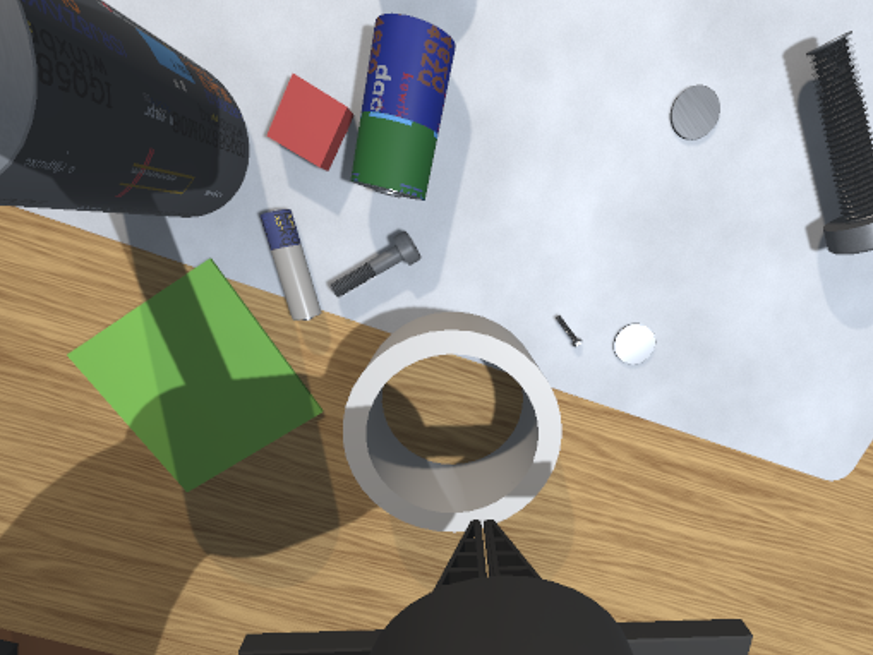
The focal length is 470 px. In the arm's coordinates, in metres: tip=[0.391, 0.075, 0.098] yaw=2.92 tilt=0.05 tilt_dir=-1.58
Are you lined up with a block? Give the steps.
Block: at (311, 122)
Spot straight below the gripper: (472, 424)
Error right in the picture: about -0.068 m
Error up in the picture: about 0.147 m
Picture right, in the arm's axes = (cos(yaw), sin(yaw)) = (cos(2.92), sin(2.92)) = (-0.976, 0.220)
Picture up, in the arm's axes = (-sin(yaw), cos(yaw)) = (-0.220, -0.976)
Move = error right * picture right + error up * picture up = -0.068 * (-0.976, 0.220) + 0.147 * (-0.220, -0.976) = (0.034, -0.158) m
New position = tip + move = (0.391, 0.075) + (0.034, -0.158) = (0.425, -0.083) m
Length of the move = sqrt(0.034^2 + (-0.158)^2) = 0.162 m
Lined up (within 0.02 m)? 0.162 >= 0.02, so no
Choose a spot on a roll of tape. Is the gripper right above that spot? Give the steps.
Roll of tape: at (460, 484)
Spot straight below the gripper: (472, 424)
Error right in the picture: about -0.007 m
Error up in the picture: about -0.023 m
Picture right, in the arm's axes = (cos(yaw), sin(yaw)) = (cos(2.92), sin(2.92)) = (-0.976, 0.220)
Picture up, in the arm's axes = (-sin(yaw), cos(yaw)) = (-0.220, -0.976)
Move = error right * picture right + error up * picture up = -0.007 * (-0.976, 0.220) + (-0.023) * (-0.220, -0.976) = (0.012, 0.021) m
New position = tip + move = (0.391, 0.075) + (0.012, 0.021) = (0.403, 0.096) m
Length of the move = sqrt(0.012^2 + 0.021^2) = 0.024 m
Lined up (within 0.02 m)? 0.024 >= 0.02, so no
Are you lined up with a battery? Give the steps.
Battery: at (290, 264)
Spot straight below the gripper: (472, 424)
Error right in the picture: about -0.084 m
Error up in the picture: about 0.088 m
Picture right, in the arm's axes = (cos(yaw), sin(yaw)) = (cos(2.92), sin(2.92)) = (-0.976, 0.220)
Picture up, in the arm's axes = (-sin(yaw), cos(yaw)) = (-0.220, -0.976)
Move = error right * picture right + error up * picture up = -0.084 * (-0.976, 0.220) + 0.088 * (-0.220, -0.976) = (0.063, -0.104) m
New position = tip + move = (0.391, 0.075) + (0.063, -0.104) = (0.454, -0.029) m
Length of the move = sqrt(0.063^2 + (-0.104)^2) = 0.122 m
Lined up (within 0.02 m)? 0.122 >= 0.02, so no
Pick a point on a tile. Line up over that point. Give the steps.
Tile: at (196, 378)
Spot straight below the gripper: (472, 424)
Error right in the picture: about -0.144 m
Error up in the picture: about 0.030 m
Picture right, in the arm's axes = (cos(yaw), sin(yaw)) = (cos(2.92), sin(2.92)) = (-0.976, 0.220)
Picture up, in the arm's axes = (-sin(yaw), cos(yaw)) = (-0.220, -0.976)
Move = error right * picture right + error up * picture up = -0.144 * (-0.976, 0.220) + 0.030 * (-0.220, -0.976) = (0.134, -0.061) m
New position = tip + move = (0.391, 0.075) + (0.134, -0.061) = (0.525, 0.014) m
Length of the move = sqrt(0.134^2 + (-0.061)^2) = 0.147 m
Lined up before moving (within 0.02 m)? 0.147 >= 0.02, so no
